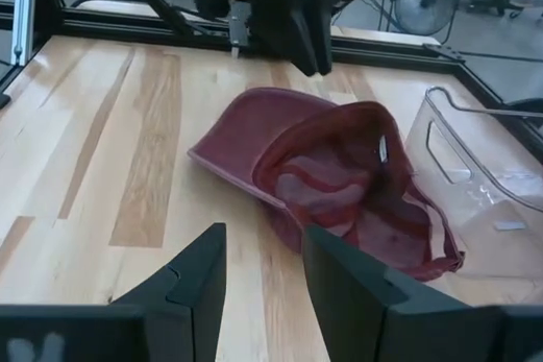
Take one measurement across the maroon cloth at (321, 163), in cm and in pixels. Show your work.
True size ≈ 26.3 cm
Opposite edges: (244, 93), (441, 273)
Apparent size = √((441 - 244)² + (273 - 93)²) = 267 px
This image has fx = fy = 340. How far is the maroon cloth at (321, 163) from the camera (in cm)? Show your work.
Depth = focal length × true size / apparent size = 340 × 26.3 / 267 = 33.5 cm
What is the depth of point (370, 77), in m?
0.580
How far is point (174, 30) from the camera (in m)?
0.567
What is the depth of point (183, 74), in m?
0.513
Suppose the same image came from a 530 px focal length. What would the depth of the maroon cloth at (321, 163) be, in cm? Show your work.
Depth = focal length × true size / apparent size = 530 × 26.3 / 267 = 52.2 cm
